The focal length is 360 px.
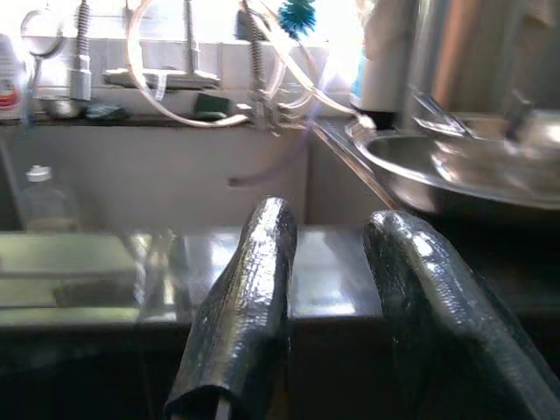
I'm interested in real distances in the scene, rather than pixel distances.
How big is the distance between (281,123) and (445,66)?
0.219 meters

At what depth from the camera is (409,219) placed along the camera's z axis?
0.275 ft

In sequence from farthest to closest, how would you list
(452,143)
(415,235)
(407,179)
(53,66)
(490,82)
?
1. (53,66)
2. (490,82)
3. (452,143)
4. (407,179)
5. (415,235)

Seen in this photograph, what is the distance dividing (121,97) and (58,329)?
55.9 centimetres

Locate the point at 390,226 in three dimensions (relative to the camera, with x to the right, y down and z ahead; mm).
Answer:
(27, 5, 84)

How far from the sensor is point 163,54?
60.9 centimetres

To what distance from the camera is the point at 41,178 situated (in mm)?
541

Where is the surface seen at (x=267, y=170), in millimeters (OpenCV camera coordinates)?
(-23, -65, 641)

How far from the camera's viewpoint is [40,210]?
0.563 m

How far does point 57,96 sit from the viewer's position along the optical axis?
0.593 m

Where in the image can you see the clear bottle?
(39, 201)

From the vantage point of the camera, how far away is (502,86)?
412 mm

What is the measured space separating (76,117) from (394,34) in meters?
0.520

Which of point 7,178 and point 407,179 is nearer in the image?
point 407,179

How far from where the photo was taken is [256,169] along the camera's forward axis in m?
0.640

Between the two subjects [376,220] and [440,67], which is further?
[440,67]

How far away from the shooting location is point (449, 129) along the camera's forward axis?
25.7cm

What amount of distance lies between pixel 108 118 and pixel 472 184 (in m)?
0.553
